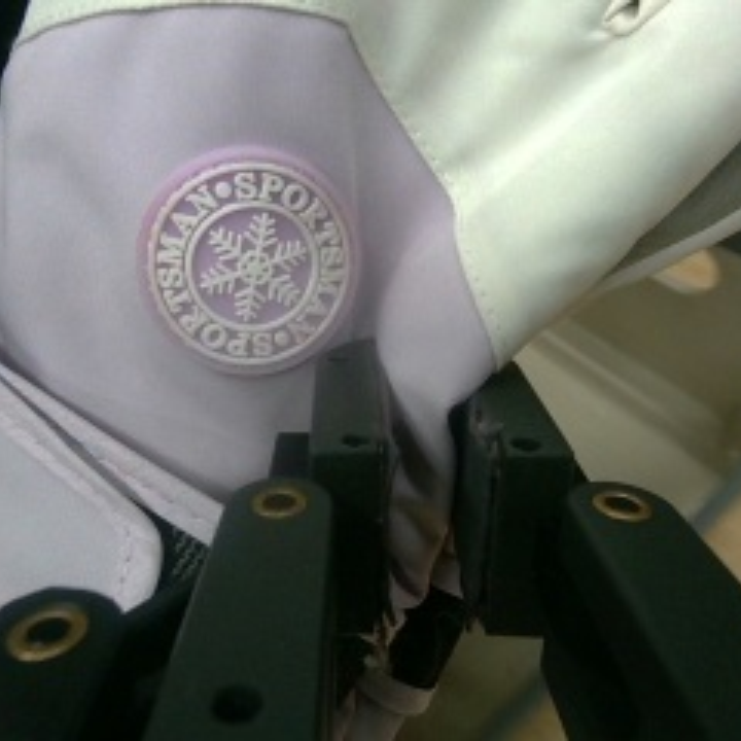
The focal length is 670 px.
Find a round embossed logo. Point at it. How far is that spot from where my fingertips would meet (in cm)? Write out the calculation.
Where the fingertips would meet: pixel (397, 409), depth ~ 11.2 cm
Round embossed logo: pixel (248, 251), depth ~ 8.6 cm
Ahead = object depth - fingertip depth = 8.6 - 11.2 = -2.6 cm
Right of the fingertips ~ -2.1 cm
Down from the fingertips ~ -2.2 cm
Distance = sqrt(ahead**2 + right**2 + down**2) = sqrt((-2.6)**2 + (-2.1)**2 + (-2.2)**2) = 4.0 cm
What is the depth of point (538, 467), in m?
0.074
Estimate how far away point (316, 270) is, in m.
0.088
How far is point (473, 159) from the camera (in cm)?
8.9
